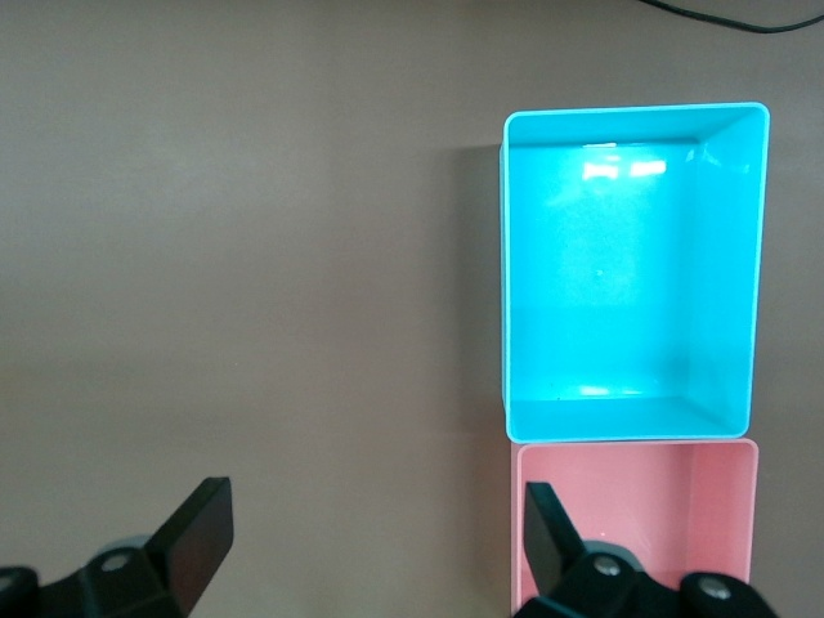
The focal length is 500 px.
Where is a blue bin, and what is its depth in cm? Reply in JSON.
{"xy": [634, 205], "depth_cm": 55.5}
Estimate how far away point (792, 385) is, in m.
0.576
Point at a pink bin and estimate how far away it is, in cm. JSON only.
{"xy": [671, 501], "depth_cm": 60.0}
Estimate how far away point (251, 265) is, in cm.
58.1
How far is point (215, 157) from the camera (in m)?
0.566
